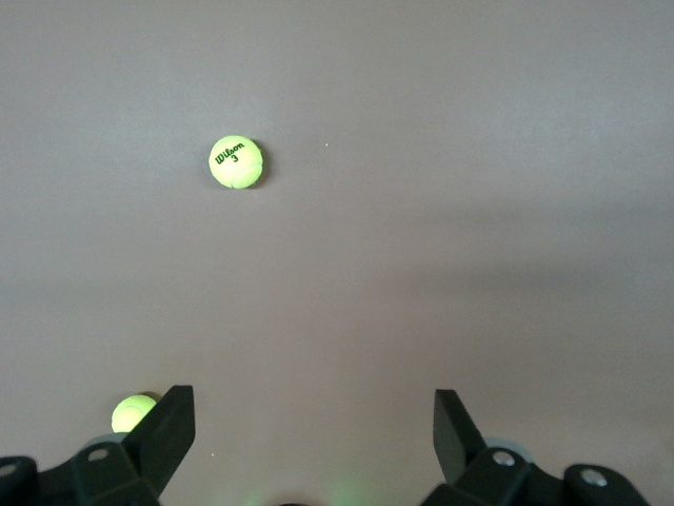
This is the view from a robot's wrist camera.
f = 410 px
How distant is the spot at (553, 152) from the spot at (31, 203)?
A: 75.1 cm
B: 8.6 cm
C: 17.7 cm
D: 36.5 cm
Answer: A
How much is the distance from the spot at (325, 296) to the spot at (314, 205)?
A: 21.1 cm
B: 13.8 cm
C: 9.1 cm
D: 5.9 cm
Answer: B
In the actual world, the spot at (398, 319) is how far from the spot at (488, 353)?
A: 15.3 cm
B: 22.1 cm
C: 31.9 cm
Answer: A
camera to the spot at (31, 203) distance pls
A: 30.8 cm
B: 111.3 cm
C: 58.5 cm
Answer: C
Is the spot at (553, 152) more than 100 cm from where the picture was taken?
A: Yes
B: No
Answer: B
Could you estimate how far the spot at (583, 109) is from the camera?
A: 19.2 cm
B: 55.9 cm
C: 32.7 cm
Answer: B
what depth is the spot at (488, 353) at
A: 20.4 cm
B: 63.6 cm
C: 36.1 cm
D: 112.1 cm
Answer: B
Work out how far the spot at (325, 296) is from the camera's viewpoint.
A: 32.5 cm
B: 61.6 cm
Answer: B
